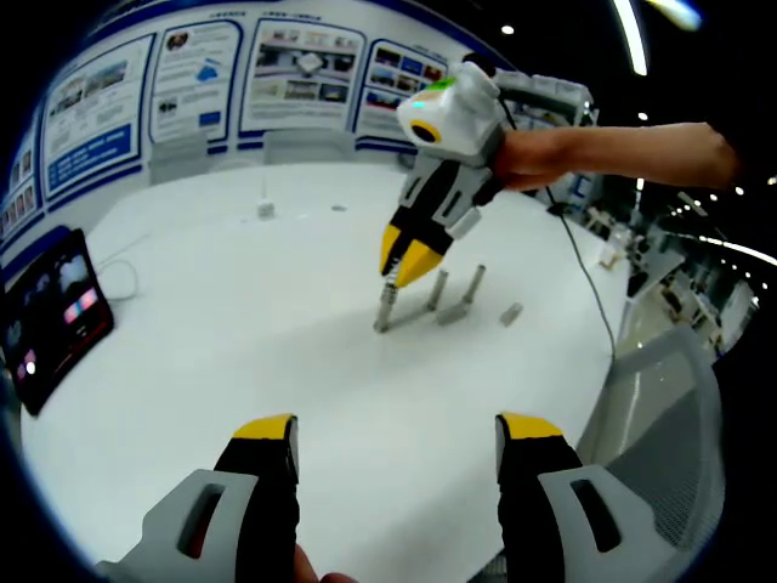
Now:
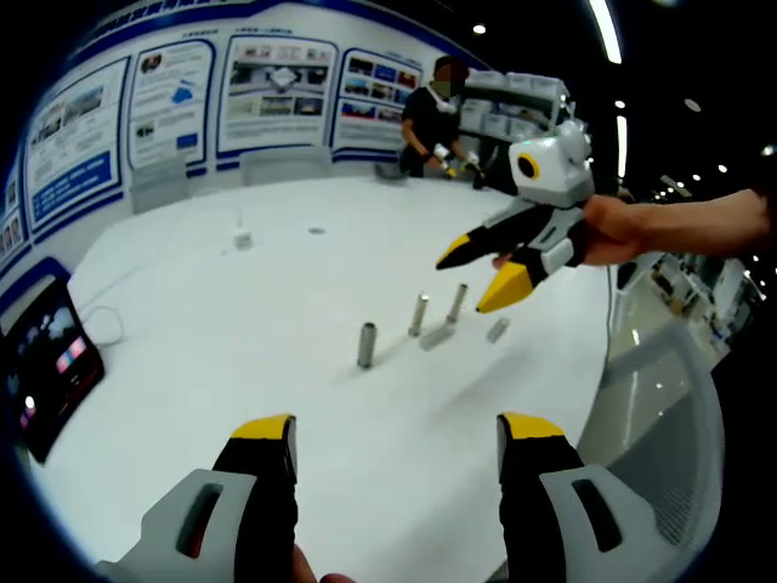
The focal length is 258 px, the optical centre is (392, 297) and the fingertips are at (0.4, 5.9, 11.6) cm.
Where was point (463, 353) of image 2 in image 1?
[477, 333]
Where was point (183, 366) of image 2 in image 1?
[195, 325]
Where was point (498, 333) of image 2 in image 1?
[511, 317]
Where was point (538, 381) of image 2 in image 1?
[547, 369]
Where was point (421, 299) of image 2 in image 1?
[442, 274]
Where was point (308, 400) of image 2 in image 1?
[319, 371]
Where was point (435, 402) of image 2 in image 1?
[445, 382]
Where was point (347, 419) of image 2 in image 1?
[358, 388]
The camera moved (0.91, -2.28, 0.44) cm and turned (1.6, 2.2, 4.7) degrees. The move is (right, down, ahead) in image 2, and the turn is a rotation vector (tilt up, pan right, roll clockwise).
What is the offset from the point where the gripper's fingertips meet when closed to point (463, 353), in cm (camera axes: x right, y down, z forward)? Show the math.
Same point in image 1: (477, 333)
Lens distortion: small
Corrected for the turn = (477, 333) rotated by (-1.6, -2.2, -4.7) degrees = (469, 333)
Shift in y = 333 − 353 = -20 px
Pixels from centre = 333 − 297 = 36 px
Depth = (focal length × move down − pixels from centre × move ahead) ÷ shift = (258 × (-2.28) − 36 × 0.44) ÷ (-20) = (-588.24 − 15.84) ÷ (-20) = -604.08 ÷ (-20) = 30.2 cm
Right of the camera ≈ 8.6 cm
Down from the camera ≈ 6.8 cm
From the fingertips = (right, down, depth) − fingertips = (8.6, 6.8, 30.2) − (0.4, 5.9, 11.6) = (8.2, 0.9, 18.6) cm
If I closed now, would that point be between the fingertips? no
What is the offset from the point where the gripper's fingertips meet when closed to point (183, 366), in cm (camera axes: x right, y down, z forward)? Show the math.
Same point in image 1: (195, 325)
Lens distortion: too large to triangulate
Estimated depth ≈ 21.1 cm
Right of the camera ≈ -23.4 cm
Down from the camera ≈ 7.7 cm
From the fingertips = (right, down, depth) − fingertips = (-23.4, 7.7, 21.1) − (0.4, 5.9, 11.6) = (-23.8, 1.8, 9.5) cm
If I closed now, would that point be between the fingertips? no
